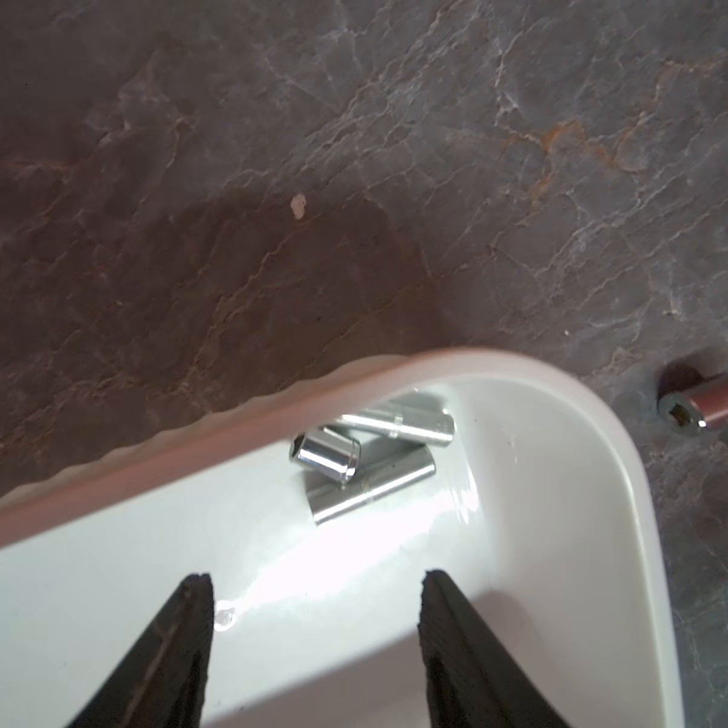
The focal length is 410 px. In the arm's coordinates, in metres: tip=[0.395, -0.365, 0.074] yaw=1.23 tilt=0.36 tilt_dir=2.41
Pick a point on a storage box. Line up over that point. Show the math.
Storage box: pixel (21, 630)
Where the gripper would land: (294, 487)
Offset right in the picture ~ -0.095 m
Offset up in the picture ~ -0.042 m
Picture right, in the arm's axes = (cos(yaw), sin(yaw)) = (cos(1.23), sin(1.23)) = (0.334, 0.942)
Picture up, in the arm's axes = (-sin(yaw), cos(yaw)) = (-0.942, 0.334)
Move = offset right * picture right + offset up * picture up = -0.095 * (0.334, 0.942) + (-0.042) * (-0.942, 0.334) = (0.008, -0.104) m
New position = tip + move = (0.395, -0.365) + (0.008, -0.104) = (0.403, -0.469) m
Length of the move = sqrt(0.008**2 + (-0.104)**2) = 0.104 m
Lined up before the move (within 0.02 m)? 0.104 >= 0.02, so no
